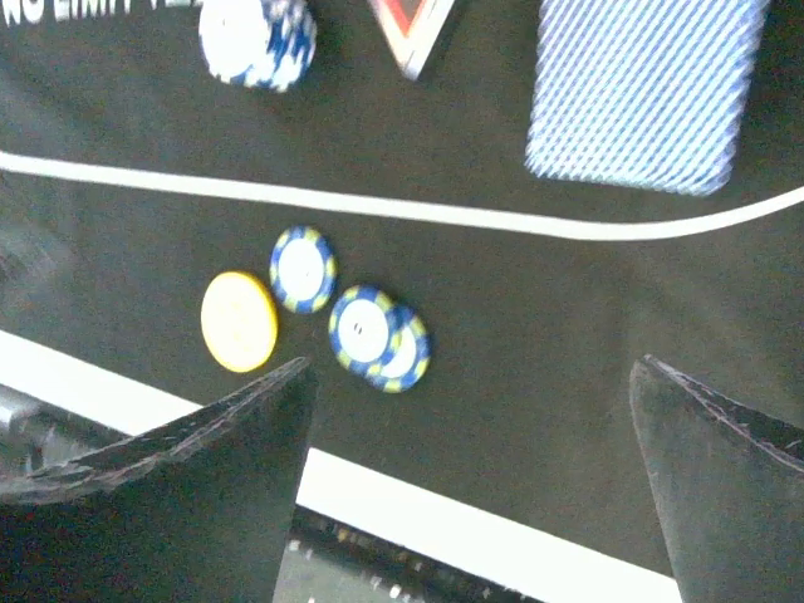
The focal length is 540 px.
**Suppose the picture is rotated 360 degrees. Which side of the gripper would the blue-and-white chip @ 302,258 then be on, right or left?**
Left.

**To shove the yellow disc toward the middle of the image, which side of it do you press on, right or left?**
Left.

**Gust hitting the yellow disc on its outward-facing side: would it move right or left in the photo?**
Right.

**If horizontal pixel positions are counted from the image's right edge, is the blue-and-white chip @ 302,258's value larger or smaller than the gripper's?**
Larger.

